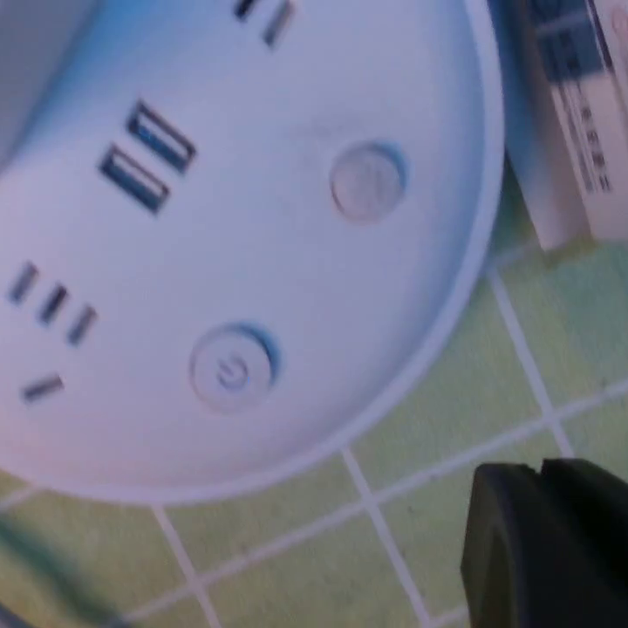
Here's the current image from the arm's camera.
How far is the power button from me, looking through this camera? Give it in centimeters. 15.2
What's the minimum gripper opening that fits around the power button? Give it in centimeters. 1.6
